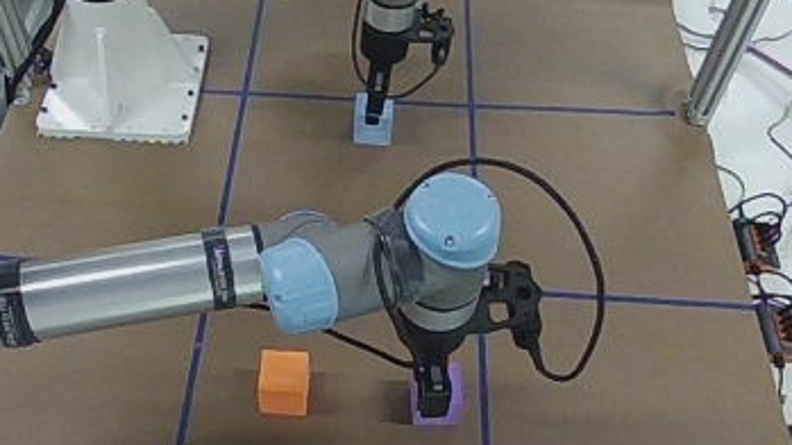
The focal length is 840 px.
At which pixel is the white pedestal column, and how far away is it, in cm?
(116, 69), 136.4 cm
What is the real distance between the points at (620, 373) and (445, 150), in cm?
47.3
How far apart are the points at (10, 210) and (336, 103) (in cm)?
57.4
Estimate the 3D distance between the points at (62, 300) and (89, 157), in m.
0.71
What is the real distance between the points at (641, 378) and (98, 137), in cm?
93.0
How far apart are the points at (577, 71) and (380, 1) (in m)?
0.51
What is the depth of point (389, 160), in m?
1.39
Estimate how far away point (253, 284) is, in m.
0.77
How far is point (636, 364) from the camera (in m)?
1.16
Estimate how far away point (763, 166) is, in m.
1.53
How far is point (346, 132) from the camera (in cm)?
141.0
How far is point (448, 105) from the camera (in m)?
1.47
